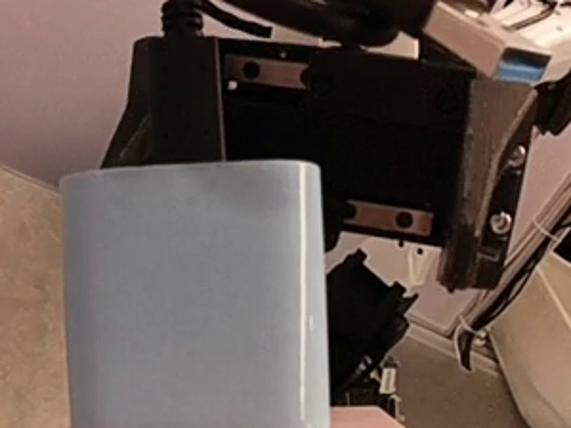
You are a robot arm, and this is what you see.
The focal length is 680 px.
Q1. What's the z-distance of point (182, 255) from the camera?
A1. Its depth is about 9.1 centimeters.

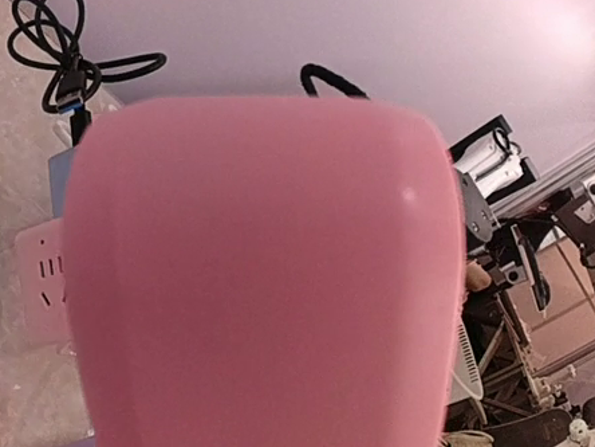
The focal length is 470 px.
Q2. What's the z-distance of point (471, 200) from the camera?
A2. Its depth is about 30.4 centimeters.

